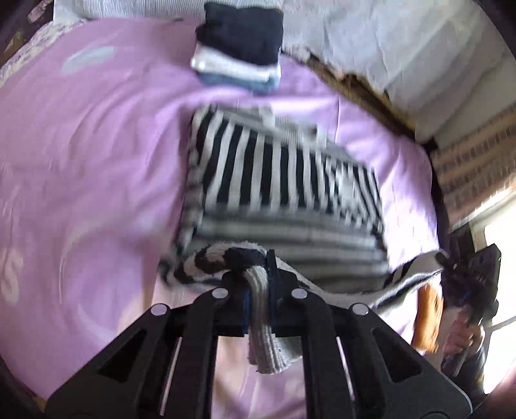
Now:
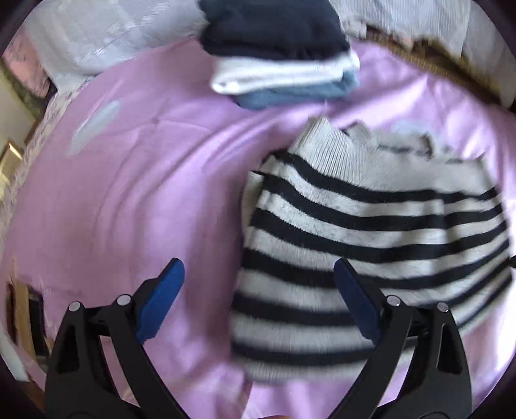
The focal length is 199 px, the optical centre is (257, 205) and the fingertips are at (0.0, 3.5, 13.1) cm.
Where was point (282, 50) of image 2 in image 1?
[238, 52]
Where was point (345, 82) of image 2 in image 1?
[269, 83]
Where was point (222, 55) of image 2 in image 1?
[205, 45]
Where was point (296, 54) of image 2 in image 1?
[245, 57]
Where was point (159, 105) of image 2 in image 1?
[148, 61]
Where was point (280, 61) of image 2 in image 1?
[235, 59]
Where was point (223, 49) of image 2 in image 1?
[207, 41]
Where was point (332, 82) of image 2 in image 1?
[260, 81]
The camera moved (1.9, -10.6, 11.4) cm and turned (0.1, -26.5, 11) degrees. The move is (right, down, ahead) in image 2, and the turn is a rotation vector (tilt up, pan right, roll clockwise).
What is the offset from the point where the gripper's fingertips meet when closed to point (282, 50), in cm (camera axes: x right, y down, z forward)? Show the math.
Match in image 1: (238, 52)
Lens distortion: too large to triangulate
Depth ≈ 15.7 cm
Right of the camera ≈ 2.6 cm
Down from the camera ≈ -16.0 cm
From the fingertips = (right, down, depth) - fingertips = (2.6, -16.0, 15.7) - (0.0, 3.5, 13.1) = (2.6, -19.5, 2.6) cm
Between the fingers? no
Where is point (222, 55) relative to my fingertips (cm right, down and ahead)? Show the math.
Match in image 1: (205, 45)
Lens distortion: too large to triangulate
Depth ≈ 17.5 cm
Right of the camera ≈ -4.0 cm
Down from the camera ≈ -17.0 cm
From the fingertips = (right, down, depth) - fingertips = (-4.0, -17.0, 17.5) - (0.0, 3.5, 13.1) = (-4.0, -20.5, 4.4) cm
Between the fingers? no
